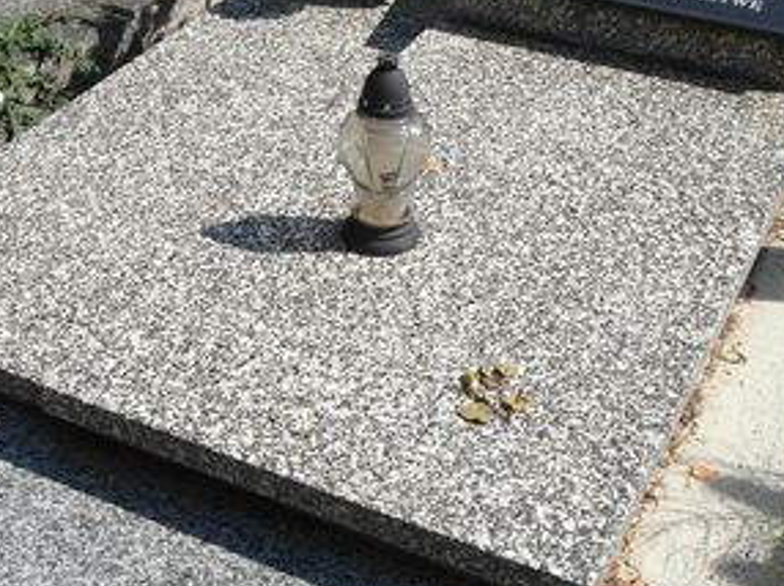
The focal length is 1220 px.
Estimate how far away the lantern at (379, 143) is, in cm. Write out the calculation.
Endpoints: (384, 54), (384, 257)
Real size ~ 28.0 cm
Size in pixels = 257 - 54 = 203 px
Depth = focal length * real size / size in pixels = 1220 * 28.0 / 203 = 168.3 cm
